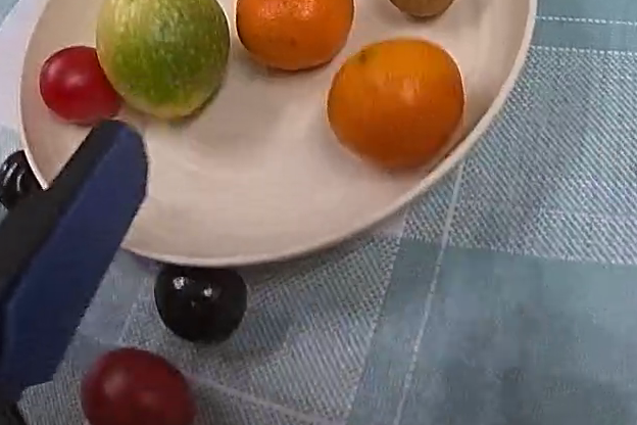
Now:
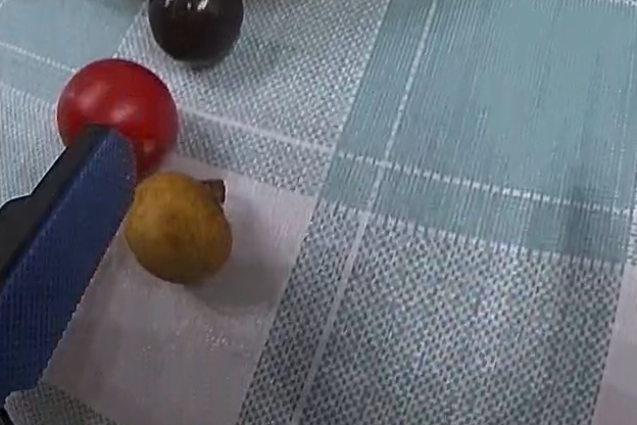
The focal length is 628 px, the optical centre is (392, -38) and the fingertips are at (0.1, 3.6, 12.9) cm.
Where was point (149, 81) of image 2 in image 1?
[163, 371]
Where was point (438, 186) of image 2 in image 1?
out of view
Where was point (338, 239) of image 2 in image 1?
out of view
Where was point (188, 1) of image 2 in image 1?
[192, 296]
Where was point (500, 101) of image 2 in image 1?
[503, 377]
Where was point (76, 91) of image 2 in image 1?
[94, 389]
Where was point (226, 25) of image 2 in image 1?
[231, 308]
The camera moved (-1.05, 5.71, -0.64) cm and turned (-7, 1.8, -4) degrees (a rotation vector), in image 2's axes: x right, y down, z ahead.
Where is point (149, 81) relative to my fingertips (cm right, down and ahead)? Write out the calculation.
Same point in image 1: (163, 371)
Lens distortion: too large to triangulate
Estimated depth ≈ 14.5 cm
Right of the camera ≈ -6.0 cm
Down from the camera ≈ 2.9 cm
Offset = (right, down, depth) − fingertips = (-6.0, 2.9, 14.5) − (0.1, 3.6, 12.9) = (-6.1, -0.7, 1.6) cm
Is that point where the fingertips would close? no
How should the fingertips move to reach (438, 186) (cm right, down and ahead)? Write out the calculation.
Same point in image 1: out of view, so can't triangulate
Estimated depth ≈ 14.2 cm
Right of the camera ≈ 1.1 cm
Down from the camera ≈ 5.3 cm
Offset = (right, down, depth) − fingertips = (1.1, 5.3, 14.2) − (0.1, 3.6, 12.9) = (1.0, 1.7, 1.3) cm
Is that point where the fingertips would close? no
